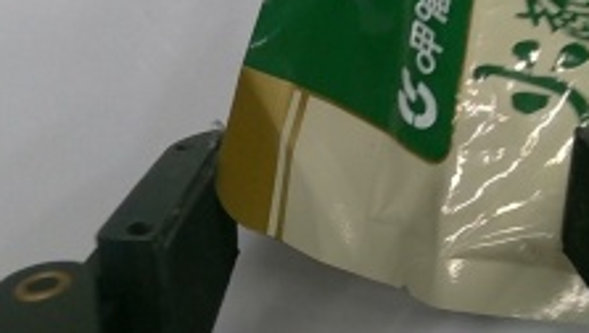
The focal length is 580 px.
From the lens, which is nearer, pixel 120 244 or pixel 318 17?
pixel 120 244

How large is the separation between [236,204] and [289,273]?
0.038 m

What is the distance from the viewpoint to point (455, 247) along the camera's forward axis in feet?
0.368

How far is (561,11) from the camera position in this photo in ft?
0.430

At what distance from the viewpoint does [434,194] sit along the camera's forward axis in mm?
115

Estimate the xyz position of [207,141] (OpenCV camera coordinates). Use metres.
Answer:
(-0.015, -0.004, 0.101)

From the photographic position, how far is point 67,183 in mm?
131

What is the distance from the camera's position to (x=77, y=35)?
14.4 centimetres

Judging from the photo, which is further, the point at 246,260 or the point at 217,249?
the point at 246,260

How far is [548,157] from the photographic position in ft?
0.383

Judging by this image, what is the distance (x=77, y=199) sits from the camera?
129mm

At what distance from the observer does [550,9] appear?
0.132 meters

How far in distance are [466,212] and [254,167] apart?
0.045 metres

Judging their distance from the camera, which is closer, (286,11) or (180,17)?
(286,11)

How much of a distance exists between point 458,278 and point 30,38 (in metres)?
0.116

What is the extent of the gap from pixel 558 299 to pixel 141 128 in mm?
96

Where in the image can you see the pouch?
(577, 85)

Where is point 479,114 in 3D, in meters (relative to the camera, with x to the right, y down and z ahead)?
(0.041, -0.011, 0.123)
